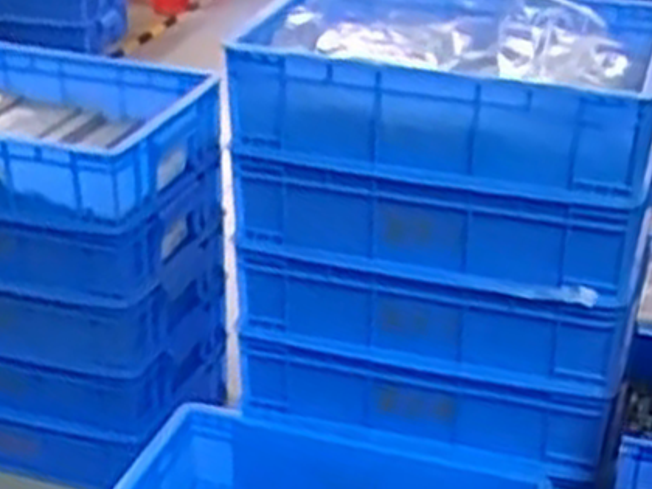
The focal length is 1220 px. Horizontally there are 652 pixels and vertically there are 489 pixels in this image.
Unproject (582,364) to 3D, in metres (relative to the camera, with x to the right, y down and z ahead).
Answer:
(0.247, 0.115, 1.155)

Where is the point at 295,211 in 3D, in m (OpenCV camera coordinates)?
(-0.029, -0.032, 1.202)

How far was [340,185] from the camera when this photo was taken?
46.07 inches

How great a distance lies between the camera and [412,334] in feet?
3.973

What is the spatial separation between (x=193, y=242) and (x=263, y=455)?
0.441 meters

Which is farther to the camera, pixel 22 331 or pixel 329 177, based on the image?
pixel 22 331

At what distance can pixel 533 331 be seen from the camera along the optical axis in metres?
1.161

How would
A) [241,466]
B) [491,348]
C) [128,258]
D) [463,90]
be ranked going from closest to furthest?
[463,90]
[491,348]
[241,466]
[128,258]

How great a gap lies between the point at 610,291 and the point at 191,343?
29.87 inches

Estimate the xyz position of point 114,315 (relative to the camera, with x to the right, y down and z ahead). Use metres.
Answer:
(-0.264, 0.090, 1.544)

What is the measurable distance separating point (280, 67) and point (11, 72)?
0.718 m

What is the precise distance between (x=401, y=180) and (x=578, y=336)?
225mm

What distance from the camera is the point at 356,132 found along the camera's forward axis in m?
1.150

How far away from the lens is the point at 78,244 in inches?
59.29

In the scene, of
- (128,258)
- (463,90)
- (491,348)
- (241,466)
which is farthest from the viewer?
(128,258)

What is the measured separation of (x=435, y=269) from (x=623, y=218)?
193 millimetres

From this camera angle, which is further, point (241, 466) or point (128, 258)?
point (128, 258)

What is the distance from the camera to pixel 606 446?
3.936 ft

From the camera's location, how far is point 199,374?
173.3cm

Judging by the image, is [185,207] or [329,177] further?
[185,207]

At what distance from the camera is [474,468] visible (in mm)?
1242

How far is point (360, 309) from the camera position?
1220 millimetres

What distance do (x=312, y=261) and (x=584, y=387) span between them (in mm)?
295
